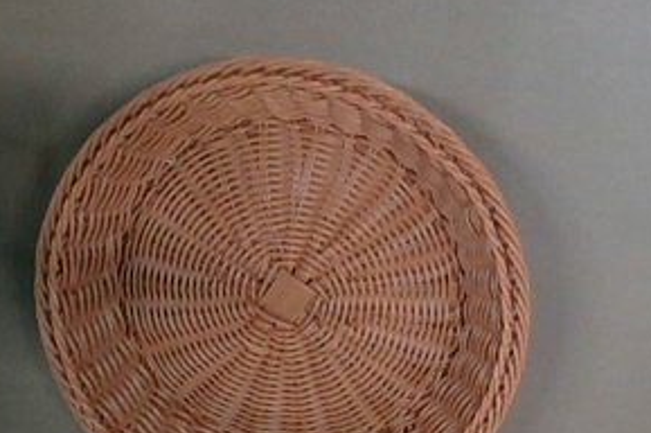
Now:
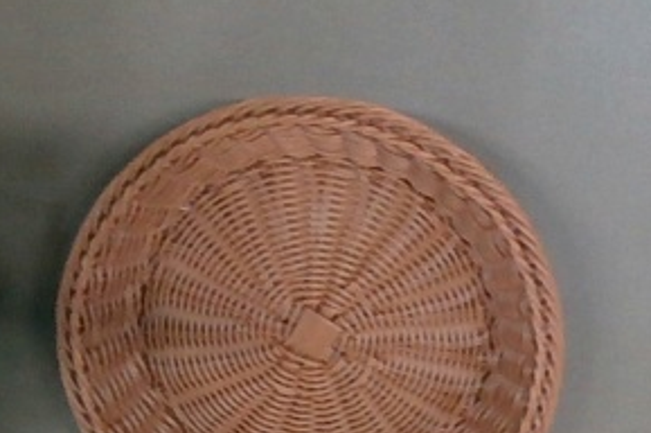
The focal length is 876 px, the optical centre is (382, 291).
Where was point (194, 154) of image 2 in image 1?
[181, 107]
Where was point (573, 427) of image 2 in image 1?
[538, 410]
